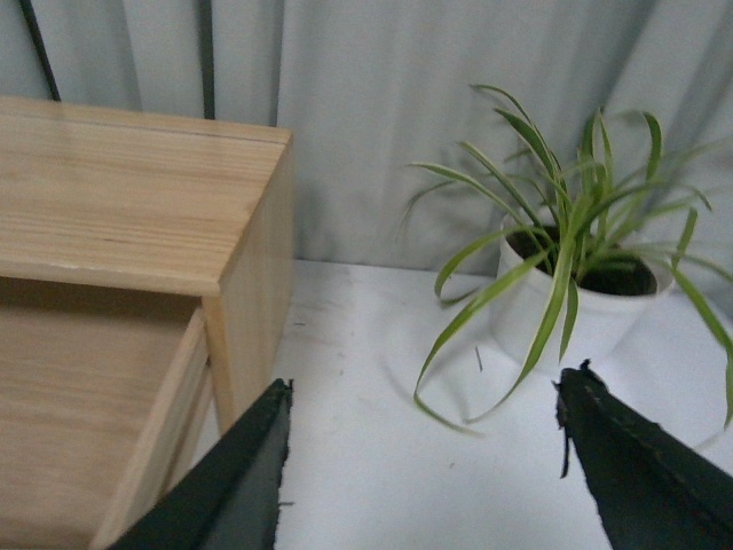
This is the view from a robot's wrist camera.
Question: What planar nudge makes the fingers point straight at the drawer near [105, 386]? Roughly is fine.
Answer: left by 17 centimeters, down by 13 centimeters

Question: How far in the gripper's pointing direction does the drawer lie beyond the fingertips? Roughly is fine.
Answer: 13 centimeters

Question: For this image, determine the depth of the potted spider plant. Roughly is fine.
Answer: 43 centimeters

